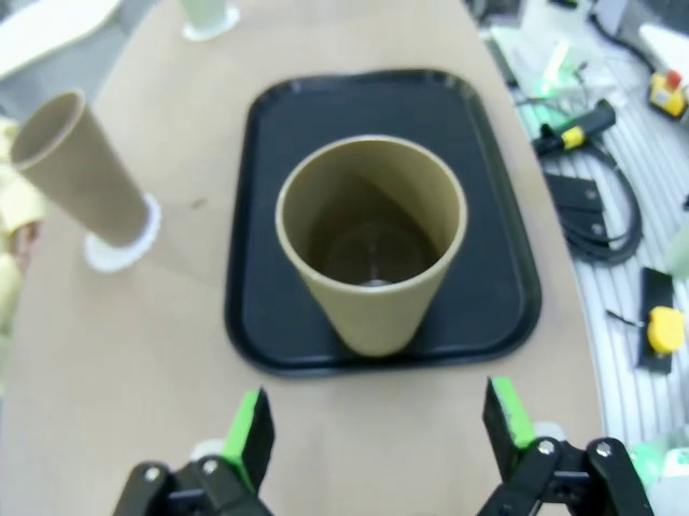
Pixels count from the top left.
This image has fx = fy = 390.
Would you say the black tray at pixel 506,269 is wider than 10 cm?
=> Yes
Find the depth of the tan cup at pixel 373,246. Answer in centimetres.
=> 28.1 cm
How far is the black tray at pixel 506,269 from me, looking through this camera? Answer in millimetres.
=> 322 mm
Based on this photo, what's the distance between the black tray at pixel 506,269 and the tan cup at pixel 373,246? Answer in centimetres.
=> 12.8 cm
